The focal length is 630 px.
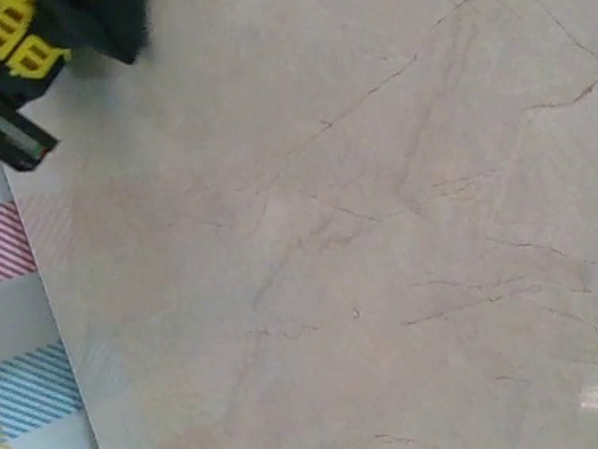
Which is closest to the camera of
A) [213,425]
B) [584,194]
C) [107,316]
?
[584,194]

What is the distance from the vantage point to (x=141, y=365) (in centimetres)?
55.5

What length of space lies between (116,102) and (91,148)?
0.070 m

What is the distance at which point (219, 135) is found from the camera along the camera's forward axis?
36.6 cm

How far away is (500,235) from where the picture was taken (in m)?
0.232

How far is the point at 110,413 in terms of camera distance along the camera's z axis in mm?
659

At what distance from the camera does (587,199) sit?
0.658 ft

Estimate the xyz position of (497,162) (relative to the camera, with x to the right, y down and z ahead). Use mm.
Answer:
(73, -23, 226)

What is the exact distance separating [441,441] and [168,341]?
0.271 m

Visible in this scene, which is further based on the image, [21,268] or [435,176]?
[21,268]

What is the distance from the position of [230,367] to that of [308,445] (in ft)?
0.269

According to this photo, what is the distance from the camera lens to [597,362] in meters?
0.211

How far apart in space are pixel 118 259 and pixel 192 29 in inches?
9.29

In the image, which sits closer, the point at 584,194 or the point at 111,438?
the point at 584,194

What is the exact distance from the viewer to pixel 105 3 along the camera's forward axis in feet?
1.284

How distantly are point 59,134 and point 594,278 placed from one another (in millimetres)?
478

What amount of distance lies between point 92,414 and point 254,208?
46.6cm

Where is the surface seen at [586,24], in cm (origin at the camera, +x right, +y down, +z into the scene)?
(8.9, -6.3, 18.8)

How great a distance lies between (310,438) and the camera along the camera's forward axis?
37.4 centimetres

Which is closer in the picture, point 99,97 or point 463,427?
point 463,427

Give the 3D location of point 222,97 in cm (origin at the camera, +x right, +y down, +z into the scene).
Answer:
(-4.1, -6.9, 35.4)

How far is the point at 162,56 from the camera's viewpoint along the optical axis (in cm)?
39.4

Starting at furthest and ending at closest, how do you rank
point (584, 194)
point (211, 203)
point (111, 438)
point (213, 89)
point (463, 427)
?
point (111, 438) > point (211, 203) > point (213, 89) > point (463, 427) > point (584, 194)
